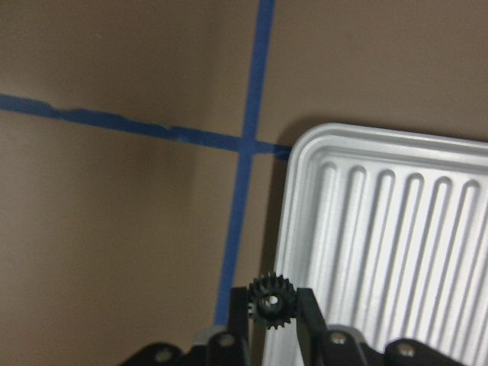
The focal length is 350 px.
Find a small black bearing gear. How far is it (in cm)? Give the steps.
Position in the image: (271, 293)
Edges: (271, 273), (273, 326)
Size in pixels = √((273 − 271)² + (326 − 273)²) = 53 px
Actual size ≈ 2.2 cm
Distance = focal length × actual size / size in pixels = 350 × 2.2 / 53 = 14.5 cm
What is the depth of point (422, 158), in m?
0.239
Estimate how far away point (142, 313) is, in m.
0.262
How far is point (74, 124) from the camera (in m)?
0.234
